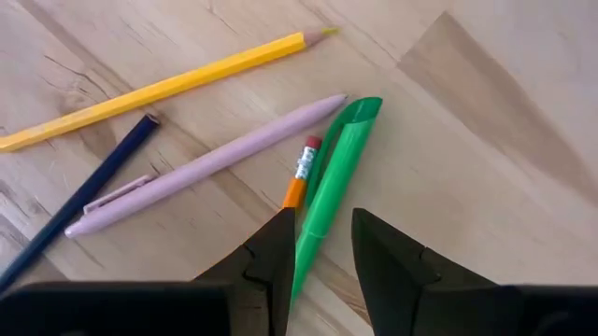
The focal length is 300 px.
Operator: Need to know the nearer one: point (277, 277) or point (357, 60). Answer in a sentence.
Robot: Point (277, 277) is closer to the camera.
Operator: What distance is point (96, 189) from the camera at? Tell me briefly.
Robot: 15.0cm, roughly.
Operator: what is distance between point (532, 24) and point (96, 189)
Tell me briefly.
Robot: Approximately 21.7cm.
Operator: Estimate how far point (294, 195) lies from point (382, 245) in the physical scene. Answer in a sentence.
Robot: It's about 6.4cm.
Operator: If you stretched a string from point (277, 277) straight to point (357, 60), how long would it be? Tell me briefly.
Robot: Approximately 10.9cm.
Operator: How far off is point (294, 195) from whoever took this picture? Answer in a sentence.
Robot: I'd estimate 13.7cm.
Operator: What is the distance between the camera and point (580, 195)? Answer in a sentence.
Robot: I'd estimate 13.2cm.
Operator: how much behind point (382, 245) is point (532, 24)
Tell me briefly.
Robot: 5.3cm more distance.
